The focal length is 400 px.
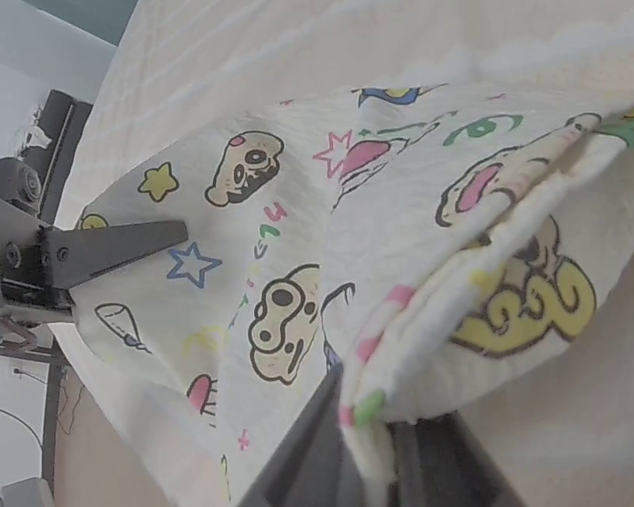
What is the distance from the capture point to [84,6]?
1.974m

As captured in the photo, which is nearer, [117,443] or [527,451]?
[527,451]

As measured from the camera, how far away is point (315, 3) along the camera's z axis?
0.281 metres

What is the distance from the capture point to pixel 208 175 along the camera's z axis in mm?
203

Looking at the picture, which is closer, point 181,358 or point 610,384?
point 610,384

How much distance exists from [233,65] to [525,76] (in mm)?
306

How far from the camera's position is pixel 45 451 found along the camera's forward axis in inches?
94.62

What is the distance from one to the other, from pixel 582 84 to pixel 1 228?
10.06 inches

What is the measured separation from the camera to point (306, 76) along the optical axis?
0.268 meters

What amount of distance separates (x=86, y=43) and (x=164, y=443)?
2763mm

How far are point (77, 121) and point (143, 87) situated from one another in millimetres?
2085

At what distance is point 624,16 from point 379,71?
5.23 inches

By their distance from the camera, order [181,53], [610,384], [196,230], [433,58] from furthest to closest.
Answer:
[181,53] > [196,230] > [433,58] > [610,384]

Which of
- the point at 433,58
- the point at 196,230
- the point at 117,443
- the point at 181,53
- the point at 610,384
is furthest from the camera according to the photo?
the point at 117,443

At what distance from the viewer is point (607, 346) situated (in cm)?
11.3

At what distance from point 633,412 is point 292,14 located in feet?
1.141

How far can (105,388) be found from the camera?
47.2 centimetres

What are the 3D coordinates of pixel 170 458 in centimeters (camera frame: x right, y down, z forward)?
(-11.9, 16.9, 32.0)

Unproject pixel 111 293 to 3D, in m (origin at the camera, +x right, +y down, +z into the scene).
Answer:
(-0.108, 0.024, 0.207)

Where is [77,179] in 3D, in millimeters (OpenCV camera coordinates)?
(-630, -164, 978)

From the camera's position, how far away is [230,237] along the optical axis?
0.202 meters

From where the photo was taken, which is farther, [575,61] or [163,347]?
[163,347]

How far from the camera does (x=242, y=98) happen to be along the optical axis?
335mm
